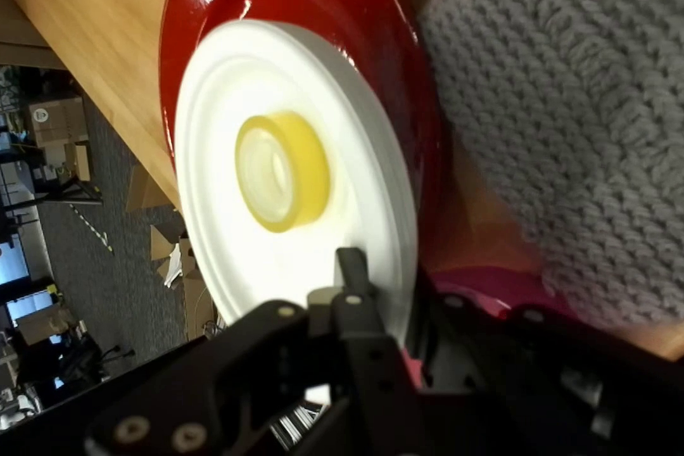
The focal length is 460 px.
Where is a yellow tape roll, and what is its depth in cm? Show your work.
Pixel: (280, 159)
Opposite edges: (267, 115), (296, 226)
Size in the image = √((296 − 267)² + (226 − 115)²) = 115 px
Real size ≈ 4.6 cm
Distance from the camera = focal length × real size / size in the image = 460 × 4.6 / 115 = 18.4 cm
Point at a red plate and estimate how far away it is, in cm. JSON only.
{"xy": [367, 27], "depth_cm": 21.8}
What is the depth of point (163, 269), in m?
2.858
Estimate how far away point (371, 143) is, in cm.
13.2
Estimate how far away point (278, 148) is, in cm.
18.6
